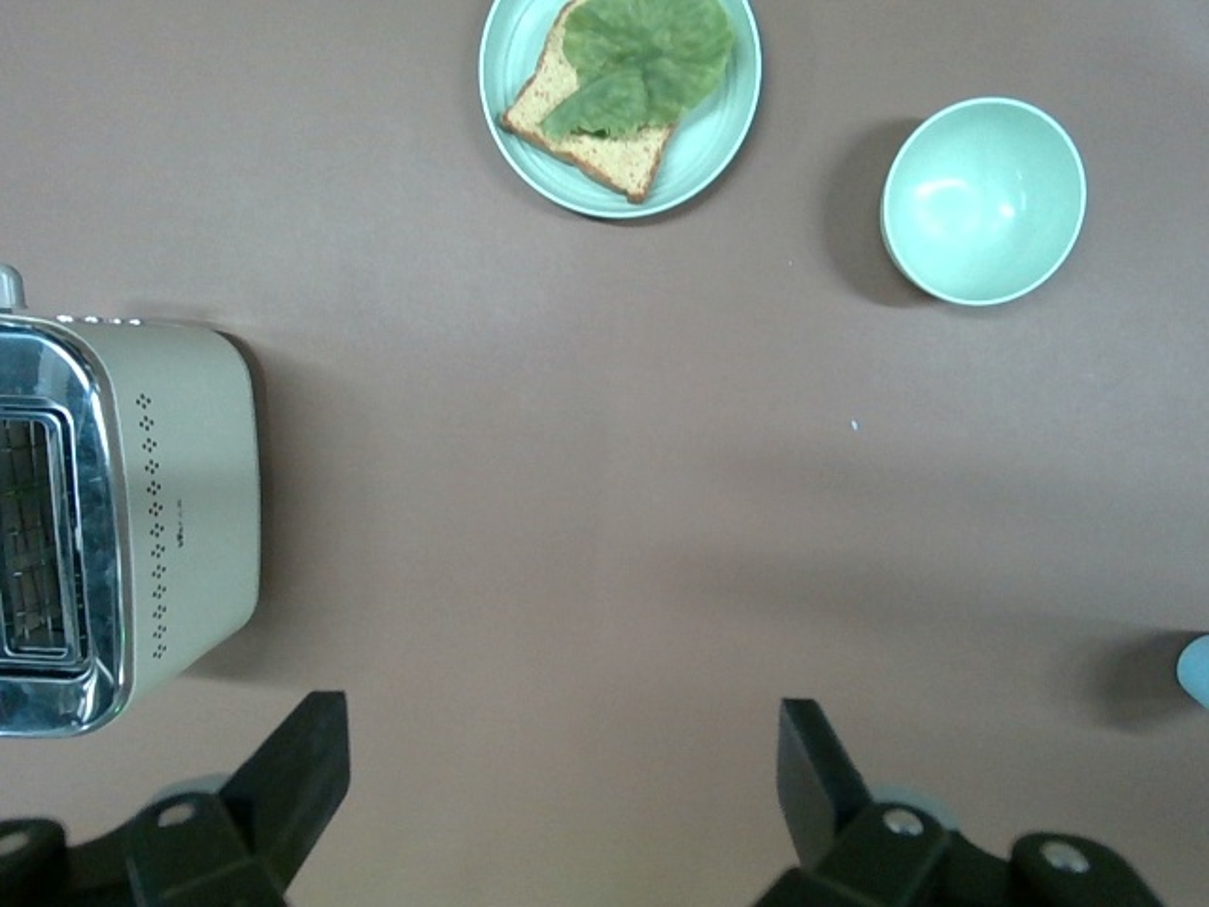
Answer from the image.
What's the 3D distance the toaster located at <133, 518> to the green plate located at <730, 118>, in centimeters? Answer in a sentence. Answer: The distance separating the toaster located at <133, 518> and the green plate located at <730, 118> is roughly 47.2 cm.
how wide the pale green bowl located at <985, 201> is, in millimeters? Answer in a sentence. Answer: To fit around the pale green bowl located at <985, 201>, the fingers should spread 137 mm.
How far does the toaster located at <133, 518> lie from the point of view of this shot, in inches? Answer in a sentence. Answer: Measured from the camera, the toaster located at <133, 518> is 16.8 in away.
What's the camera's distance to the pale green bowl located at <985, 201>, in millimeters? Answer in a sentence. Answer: In camera coordinates, the pale green bowl located at <985, 201> has a depth of 526 mm.
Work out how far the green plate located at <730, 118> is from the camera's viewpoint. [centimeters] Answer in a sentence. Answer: From the lens, the green plate located at <730, 118> is about 52.4 cm away.
